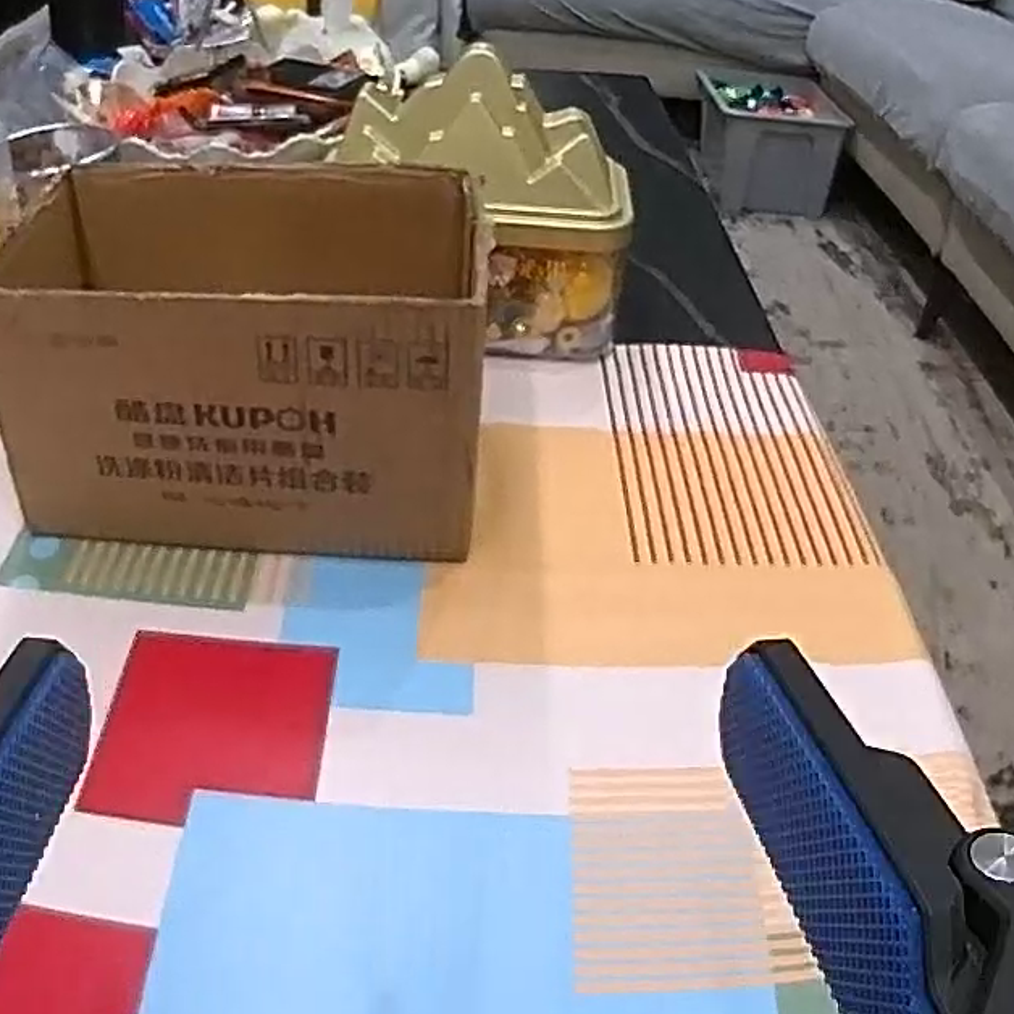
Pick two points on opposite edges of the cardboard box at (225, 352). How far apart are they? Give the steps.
Physical size ≈ 20.8 cm
Opposite edges: (218, 546), (233, 168)
Apparent size = √((233 − 218)² + (546 − 168)²) = 378 px
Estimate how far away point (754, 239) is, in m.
1.797
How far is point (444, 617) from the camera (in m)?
0.465
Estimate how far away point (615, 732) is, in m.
0.405
